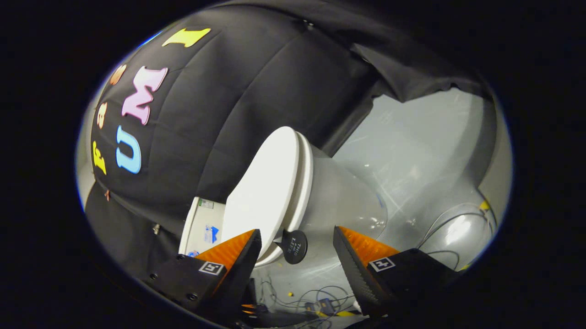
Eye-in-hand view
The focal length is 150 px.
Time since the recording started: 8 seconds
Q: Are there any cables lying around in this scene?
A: Yes, there are.
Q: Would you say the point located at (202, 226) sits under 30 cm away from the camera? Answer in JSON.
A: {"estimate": false}
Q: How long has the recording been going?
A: 8 seconds
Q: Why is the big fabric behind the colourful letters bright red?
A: The fabric behind the letters is actually black, not red.
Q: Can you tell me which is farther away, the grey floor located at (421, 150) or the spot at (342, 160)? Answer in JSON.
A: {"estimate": "spot at (342, 160)"}
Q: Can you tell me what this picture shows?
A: A fisheye view shows a gripper with black and orange fingers in front of a white toilet-like object, with a black cloth bearing colourful letters behind it and cables on a shiny grey floor.
